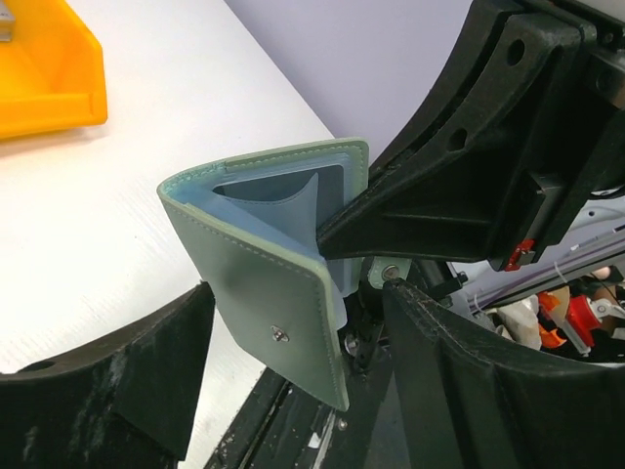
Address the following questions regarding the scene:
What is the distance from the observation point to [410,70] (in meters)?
0.657

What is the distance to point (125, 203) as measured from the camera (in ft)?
1.193

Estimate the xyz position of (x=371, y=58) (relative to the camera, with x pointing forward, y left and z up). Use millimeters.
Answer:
(668, -99, 318)

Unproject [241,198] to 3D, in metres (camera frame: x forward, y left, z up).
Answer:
(0.155, 0.030, 0.016)

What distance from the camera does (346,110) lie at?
0.732m

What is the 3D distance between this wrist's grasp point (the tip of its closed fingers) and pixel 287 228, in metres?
0.029

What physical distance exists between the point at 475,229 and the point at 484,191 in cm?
1.9

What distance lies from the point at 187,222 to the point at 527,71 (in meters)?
0.120

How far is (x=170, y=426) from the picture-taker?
0.089m

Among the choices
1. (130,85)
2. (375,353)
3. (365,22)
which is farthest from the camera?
(365,22)

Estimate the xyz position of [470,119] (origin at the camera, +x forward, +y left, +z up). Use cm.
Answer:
(13.9, -5.7, 4.4)

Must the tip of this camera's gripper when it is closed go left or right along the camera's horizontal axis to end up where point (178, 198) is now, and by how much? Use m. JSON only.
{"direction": "left", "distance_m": 0.042}

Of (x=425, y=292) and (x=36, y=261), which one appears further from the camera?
(x=425, y=292)

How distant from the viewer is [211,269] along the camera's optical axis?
5.73 inches

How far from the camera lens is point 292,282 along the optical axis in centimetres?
11.5

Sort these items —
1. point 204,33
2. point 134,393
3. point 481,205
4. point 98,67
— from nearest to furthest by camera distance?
point 134,393
point 481,205
point 98,67
point 204,33

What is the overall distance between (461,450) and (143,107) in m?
0.470

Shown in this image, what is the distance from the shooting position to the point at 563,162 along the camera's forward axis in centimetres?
14.1

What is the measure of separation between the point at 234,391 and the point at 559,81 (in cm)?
33.8

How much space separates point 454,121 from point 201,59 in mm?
513

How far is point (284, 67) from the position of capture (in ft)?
2.398

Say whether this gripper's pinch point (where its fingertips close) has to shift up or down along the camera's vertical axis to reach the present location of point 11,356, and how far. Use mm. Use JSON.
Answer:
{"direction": "down", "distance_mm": 59}

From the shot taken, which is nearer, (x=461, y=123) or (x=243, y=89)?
(x=461, y=123)

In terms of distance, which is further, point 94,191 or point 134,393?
point 94,191

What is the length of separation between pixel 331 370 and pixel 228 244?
5.7 centimetres

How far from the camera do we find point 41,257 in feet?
0.958

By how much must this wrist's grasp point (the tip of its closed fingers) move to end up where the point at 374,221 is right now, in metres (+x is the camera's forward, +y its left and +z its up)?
(0.023, -0.033, 0.027)
